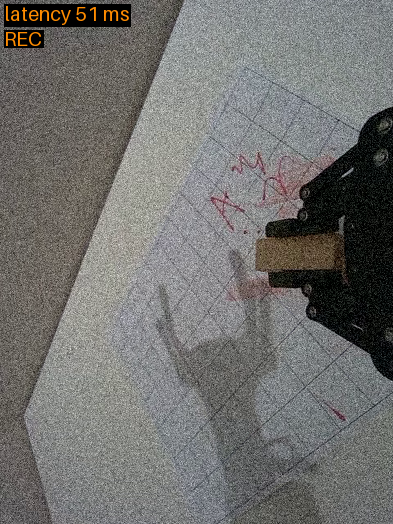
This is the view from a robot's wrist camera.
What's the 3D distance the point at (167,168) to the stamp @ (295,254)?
19.0 cm
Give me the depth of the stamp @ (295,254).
15.8 cm
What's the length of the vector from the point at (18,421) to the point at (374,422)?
64.3 cm
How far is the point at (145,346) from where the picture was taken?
33.6 cm
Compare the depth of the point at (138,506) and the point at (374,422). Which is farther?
the point at (138,506)
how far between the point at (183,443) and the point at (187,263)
17.1 cm
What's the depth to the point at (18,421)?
60.8 cm
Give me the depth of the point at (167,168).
31.0 cm
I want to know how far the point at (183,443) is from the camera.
30.3 cm
